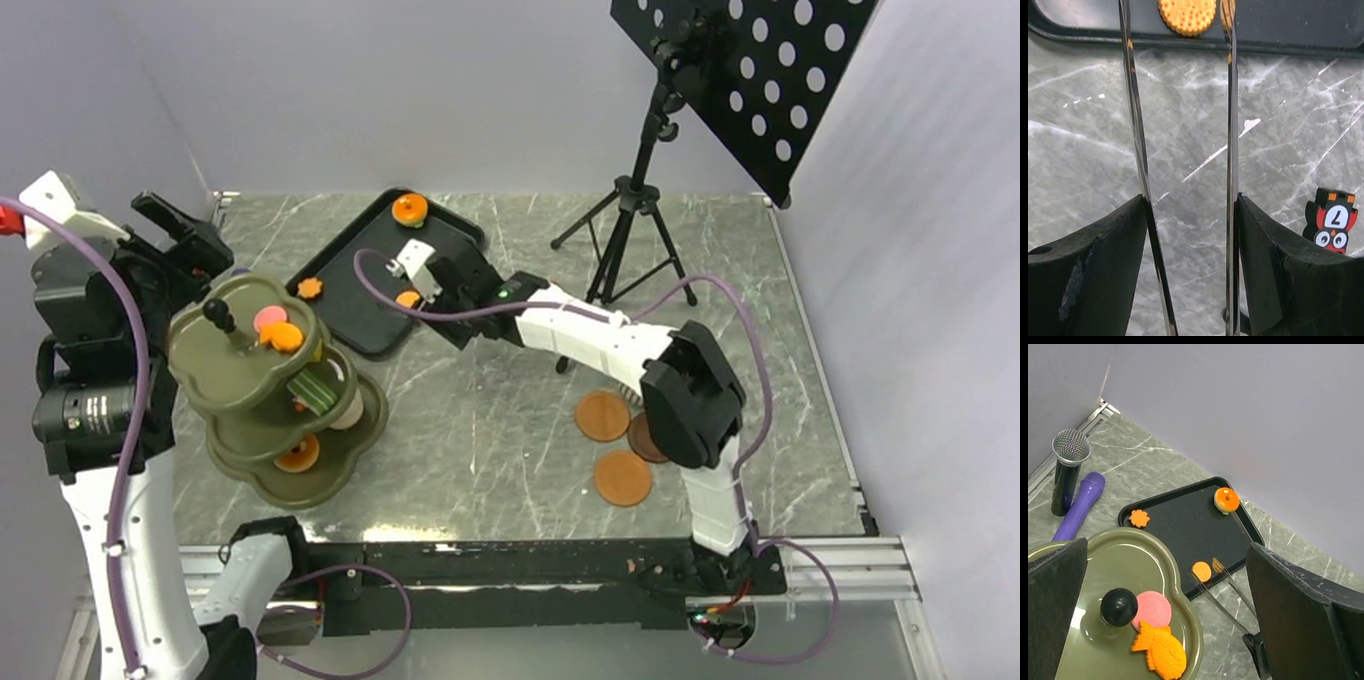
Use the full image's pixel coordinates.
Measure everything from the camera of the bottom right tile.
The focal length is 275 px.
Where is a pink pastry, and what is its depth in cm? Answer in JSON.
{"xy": [1153, 608], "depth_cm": 28.4}
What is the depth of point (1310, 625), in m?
0.077
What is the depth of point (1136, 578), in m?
0.301
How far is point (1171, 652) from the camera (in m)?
0.259
